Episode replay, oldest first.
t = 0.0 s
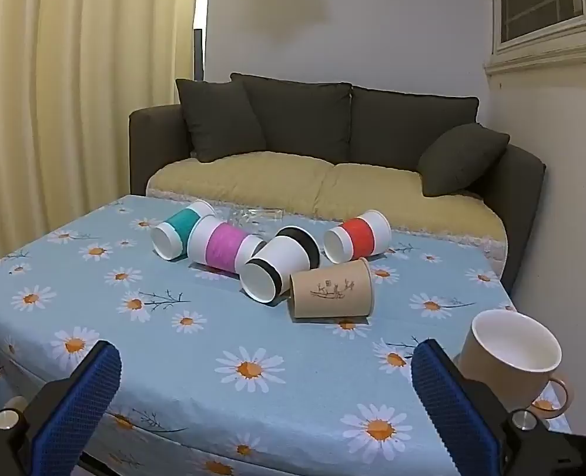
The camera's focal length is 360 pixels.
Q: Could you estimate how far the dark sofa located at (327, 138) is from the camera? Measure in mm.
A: 1460
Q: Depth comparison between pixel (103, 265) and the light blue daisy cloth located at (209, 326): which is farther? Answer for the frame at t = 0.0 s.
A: pixel (103, 265)
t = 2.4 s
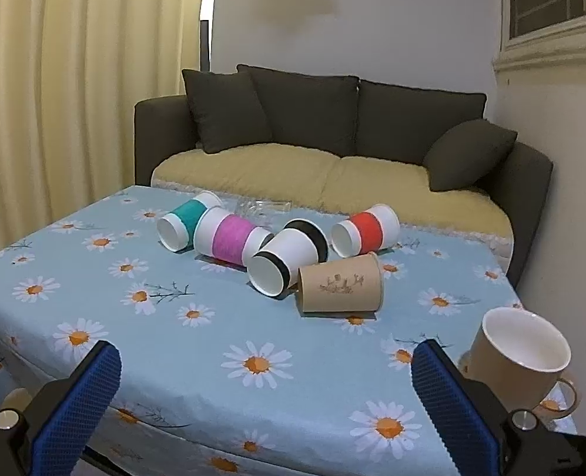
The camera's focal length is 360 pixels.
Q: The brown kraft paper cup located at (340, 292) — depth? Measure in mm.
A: 381
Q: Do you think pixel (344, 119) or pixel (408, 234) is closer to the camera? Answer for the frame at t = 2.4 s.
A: pixel (408, 234)
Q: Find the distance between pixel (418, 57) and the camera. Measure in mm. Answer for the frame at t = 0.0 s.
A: 1416
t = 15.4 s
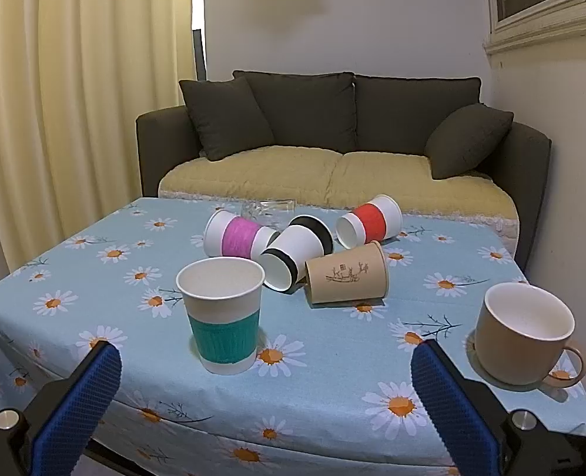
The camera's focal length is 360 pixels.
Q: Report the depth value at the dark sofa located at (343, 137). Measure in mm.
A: 1468
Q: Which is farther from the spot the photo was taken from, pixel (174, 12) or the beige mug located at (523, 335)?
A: pixel (174, 12)
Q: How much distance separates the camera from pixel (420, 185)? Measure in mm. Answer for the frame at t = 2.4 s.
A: 1084
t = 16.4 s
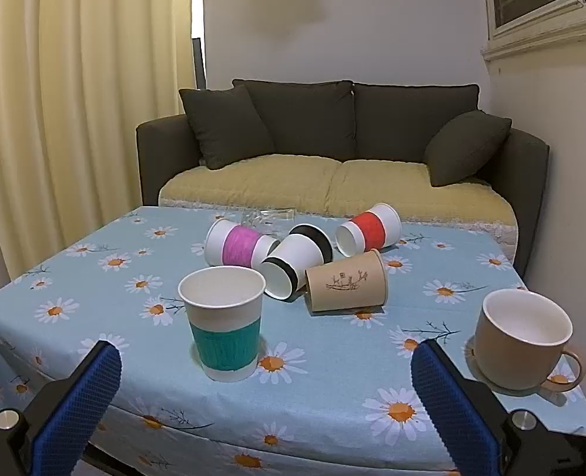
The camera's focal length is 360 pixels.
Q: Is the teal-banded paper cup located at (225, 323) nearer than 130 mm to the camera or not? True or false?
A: false
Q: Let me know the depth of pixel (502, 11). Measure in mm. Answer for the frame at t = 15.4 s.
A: 1085
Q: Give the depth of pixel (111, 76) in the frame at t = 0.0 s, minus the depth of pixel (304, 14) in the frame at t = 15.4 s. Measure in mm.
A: -316
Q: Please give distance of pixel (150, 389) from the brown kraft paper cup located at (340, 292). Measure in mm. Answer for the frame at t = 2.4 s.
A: 215
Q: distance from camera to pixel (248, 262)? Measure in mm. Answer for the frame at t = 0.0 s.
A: 423
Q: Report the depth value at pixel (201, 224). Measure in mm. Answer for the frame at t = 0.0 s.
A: 481
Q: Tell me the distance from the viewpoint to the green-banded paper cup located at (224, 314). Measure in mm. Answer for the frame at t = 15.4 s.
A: 277
